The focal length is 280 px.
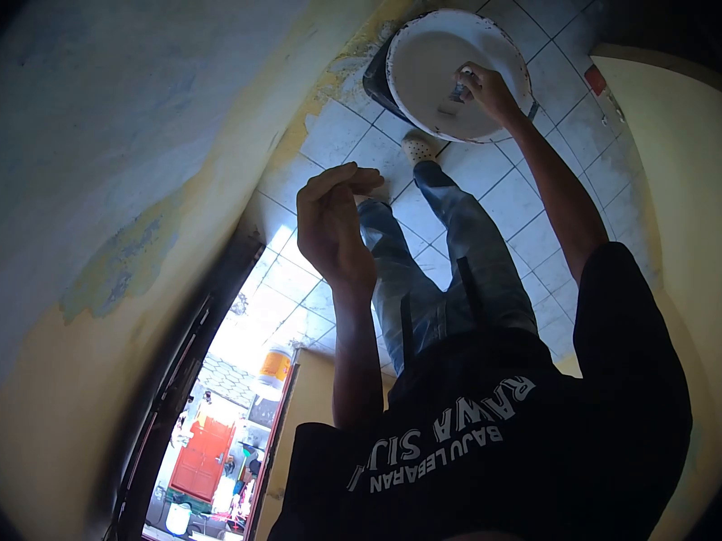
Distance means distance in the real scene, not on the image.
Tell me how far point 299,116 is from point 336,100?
0.180 meters

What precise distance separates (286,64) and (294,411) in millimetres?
1995

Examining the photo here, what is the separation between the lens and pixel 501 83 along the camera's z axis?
362 millimetres

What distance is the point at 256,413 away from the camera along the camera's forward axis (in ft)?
8.130

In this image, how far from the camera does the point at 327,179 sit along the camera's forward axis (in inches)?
8.89

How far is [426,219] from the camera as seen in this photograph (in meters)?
1.340

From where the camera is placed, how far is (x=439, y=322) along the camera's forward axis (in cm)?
53.8

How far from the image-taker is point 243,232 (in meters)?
1.495

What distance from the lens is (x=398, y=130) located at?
1088 millimetres

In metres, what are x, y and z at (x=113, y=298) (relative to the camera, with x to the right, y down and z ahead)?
(-0.485, 0.054, 0.379)

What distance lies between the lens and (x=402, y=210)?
1.353 metres

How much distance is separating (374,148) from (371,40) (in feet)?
1.678

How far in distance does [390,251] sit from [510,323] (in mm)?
571

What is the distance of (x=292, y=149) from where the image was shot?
120.1cm

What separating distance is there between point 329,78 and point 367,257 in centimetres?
106.6

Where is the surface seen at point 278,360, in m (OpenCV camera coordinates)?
(-0.744, 0.817, 2.328)

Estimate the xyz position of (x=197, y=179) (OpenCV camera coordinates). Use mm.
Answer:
(-390, -221, 554)
